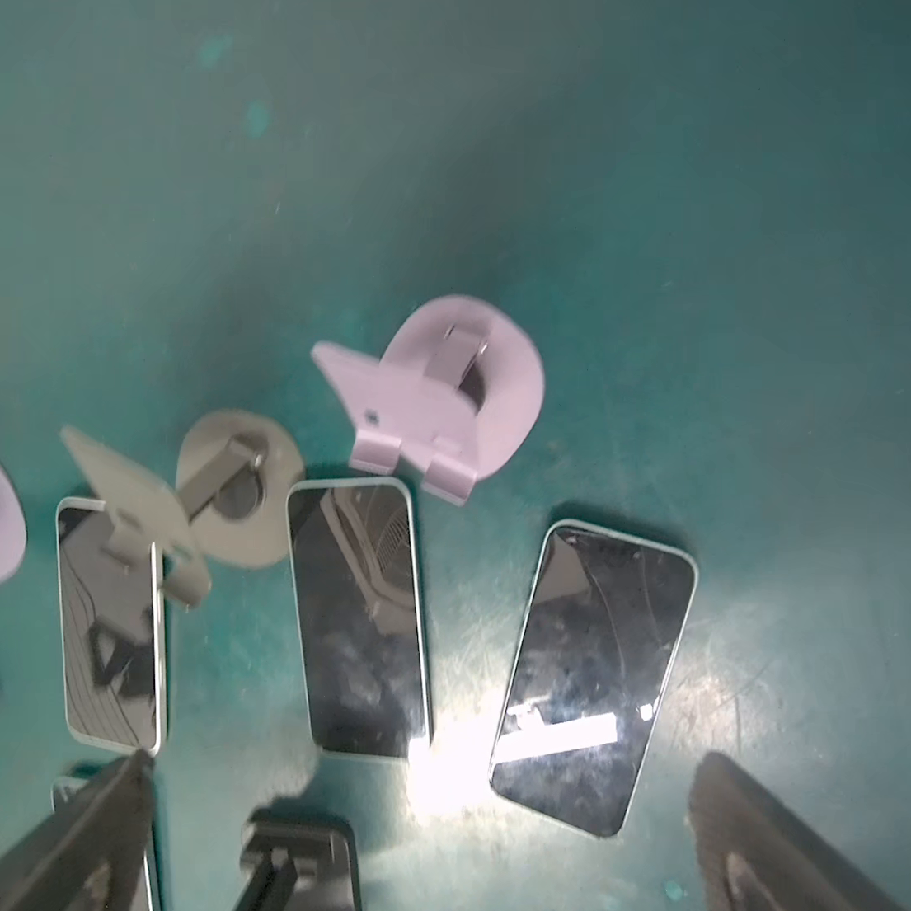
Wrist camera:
### Quick one: depth of the phone (centimetres)? Leave out the unit.
28.1

### How long is the phone physically (centimetres)? Leave out the unit.
14.9

### how far away is the black stand from the camera in this shot
Answer in centimetres. Leave out the unit.
31.4

